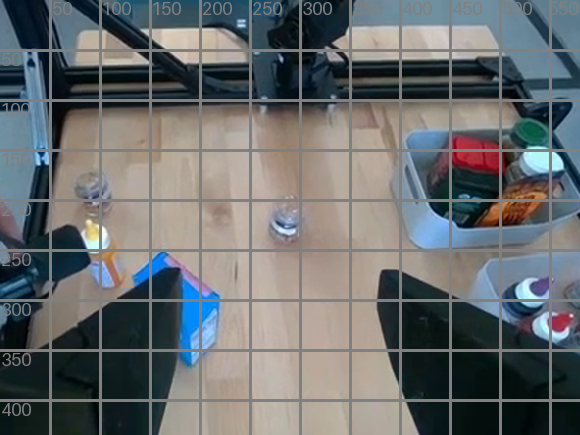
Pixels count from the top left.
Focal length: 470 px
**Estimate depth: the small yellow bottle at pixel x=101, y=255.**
Estimated at 48.8 cm.

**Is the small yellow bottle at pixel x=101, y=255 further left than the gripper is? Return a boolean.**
True

